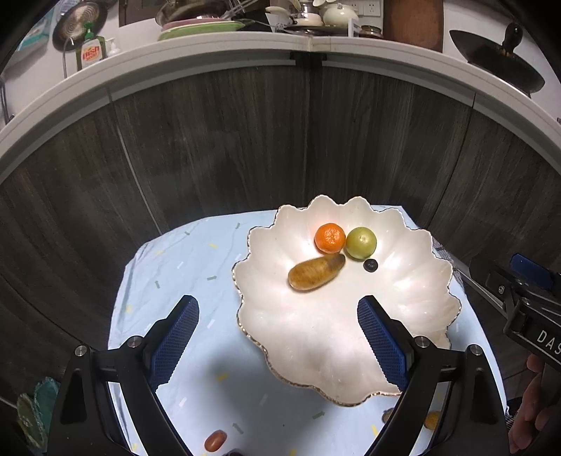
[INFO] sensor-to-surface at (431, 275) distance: 248 mm
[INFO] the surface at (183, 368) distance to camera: 212 mm
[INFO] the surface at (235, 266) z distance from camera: 235 mm
